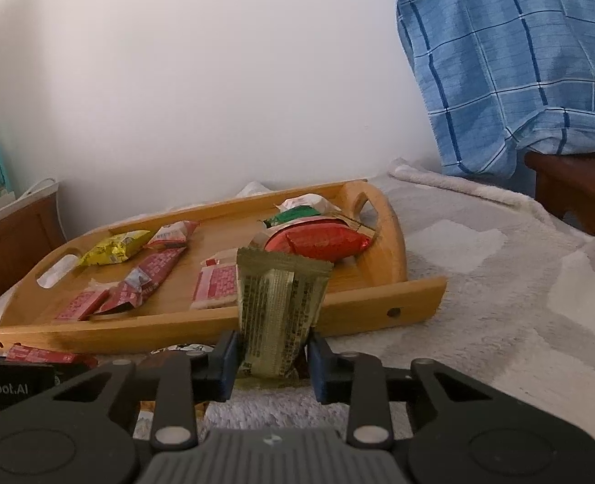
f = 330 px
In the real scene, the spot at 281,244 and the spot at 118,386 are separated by 16.3 cm, point to point.
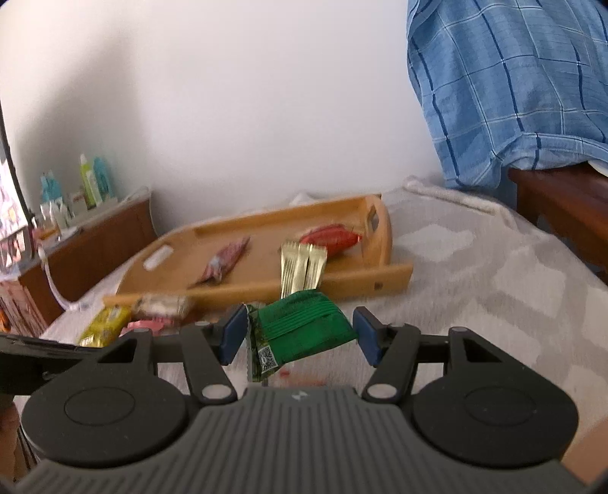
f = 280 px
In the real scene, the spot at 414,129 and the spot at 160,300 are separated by 62.5 cm, point to point.
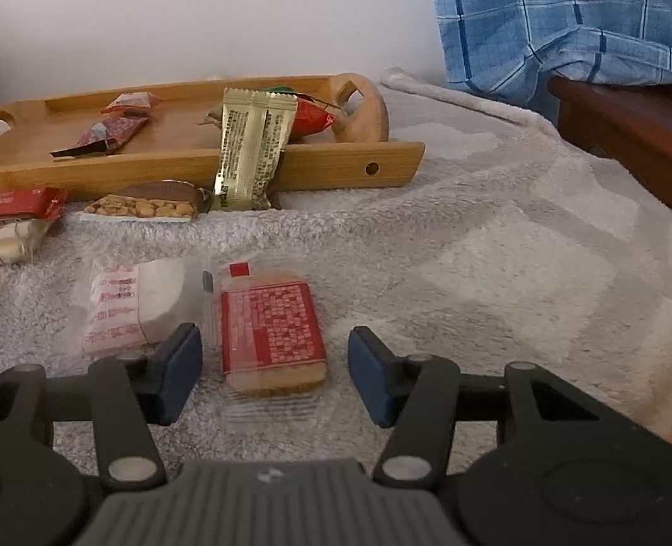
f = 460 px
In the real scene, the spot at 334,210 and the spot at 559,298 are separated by 12.0 cm, point to point.
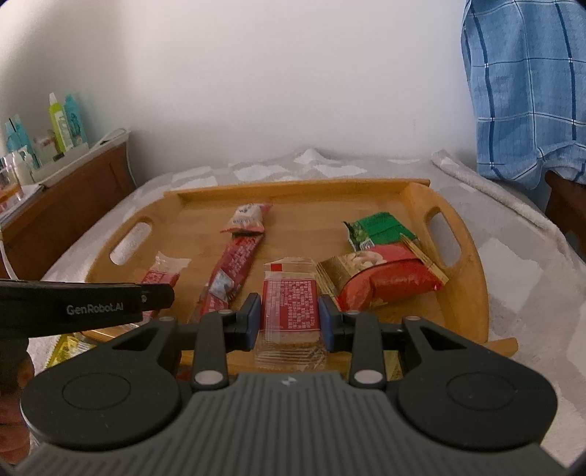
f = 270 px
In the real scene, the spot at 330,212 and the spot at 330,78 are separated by 32.9 cm, point to point.
